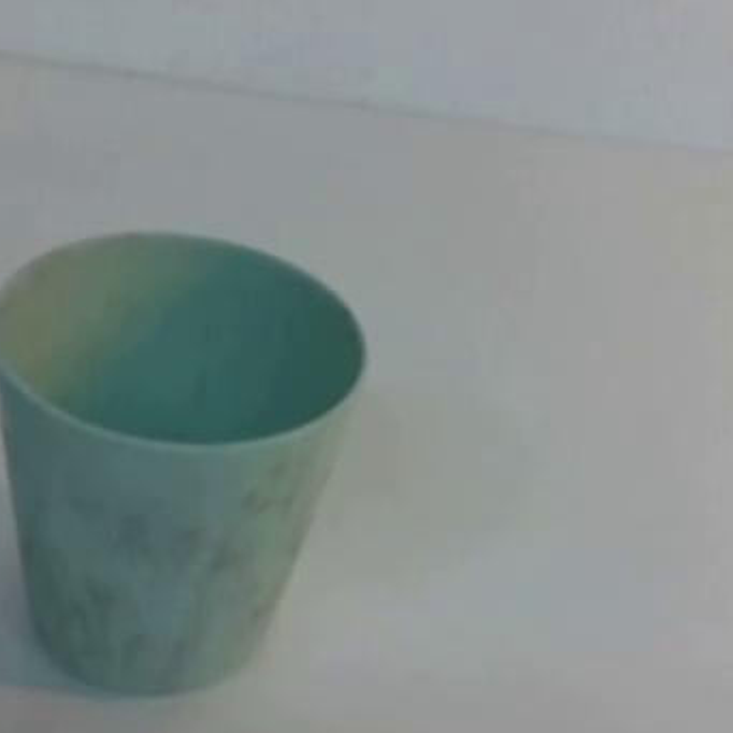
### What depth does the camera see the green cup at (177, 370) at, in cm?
Approx. 31.9 centimetres.

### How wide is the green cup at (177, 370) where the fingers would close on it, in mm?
Approx. 68 millimetres.

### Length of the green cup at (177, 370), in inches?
Approx. 4.2 inches.

